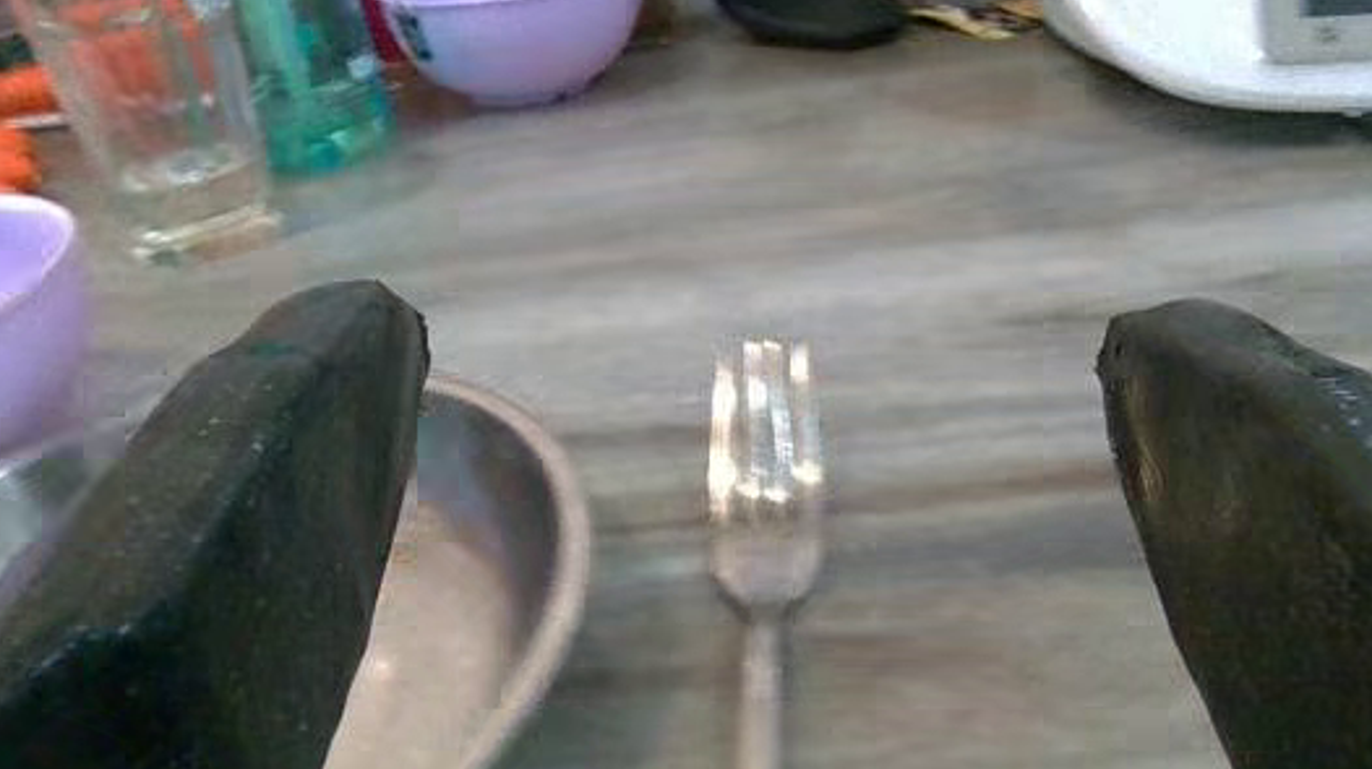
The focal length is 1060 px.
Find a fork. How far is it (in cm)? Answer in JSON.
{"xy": [765, 423], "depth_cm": 26.8}
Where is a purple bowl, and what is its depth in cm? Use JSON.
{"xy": [515, 27], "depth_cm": 51.1}
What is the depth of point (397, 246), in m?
0.410
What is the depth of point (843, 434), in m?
0.263
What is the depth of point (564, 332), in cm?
33.0
